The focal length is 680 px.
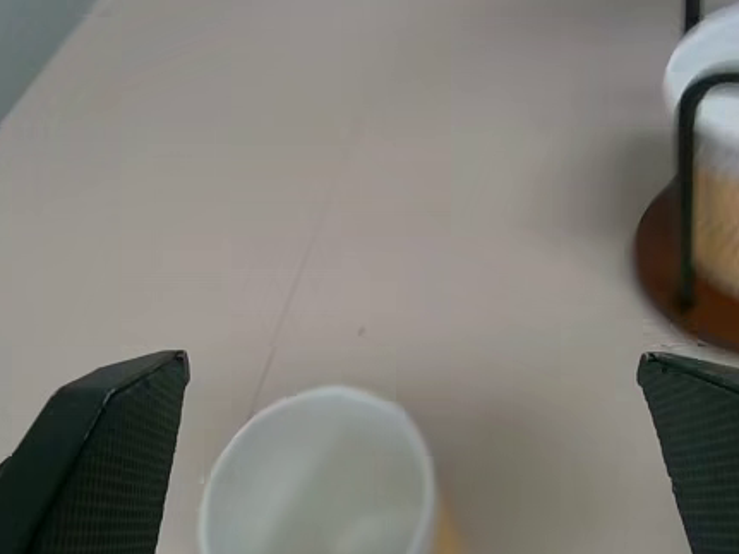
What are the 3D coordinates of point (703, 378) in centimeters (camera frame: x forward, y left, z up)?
(8.8, -4.3, -1.3)

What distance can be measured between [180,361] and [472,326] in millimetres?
226

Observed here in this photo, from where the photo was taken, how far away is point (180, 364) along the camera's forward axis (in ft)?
0.331

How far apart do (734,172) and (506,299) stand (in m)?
0.120

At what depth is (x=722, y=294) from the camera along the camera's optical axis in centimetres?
27.5

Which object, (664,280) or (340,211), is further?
(340,211)

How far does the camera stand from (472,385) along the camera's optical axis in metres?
0.296

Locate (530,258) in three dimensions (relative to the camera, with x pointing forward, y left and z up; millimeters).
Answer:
(324, -76, 8)

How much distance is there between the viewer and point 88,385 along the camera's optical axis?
0.258 feet

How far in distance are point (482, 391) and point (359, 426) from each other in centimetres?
10.5

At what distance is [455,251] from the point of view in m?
0.343

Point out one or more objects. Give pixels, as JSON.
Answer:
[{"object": "cup", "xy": [326, 517]}]

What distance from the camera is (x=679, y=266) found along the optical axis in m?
0.288

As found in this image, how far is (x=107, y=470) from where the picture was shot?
7.0cm

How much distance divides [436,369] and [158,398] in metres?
0.227

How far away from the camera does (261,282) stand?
0.378 m

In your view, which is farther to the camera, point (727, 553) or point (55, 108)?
point (55, 108)

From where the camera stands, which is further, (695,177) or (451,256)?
(451,256)
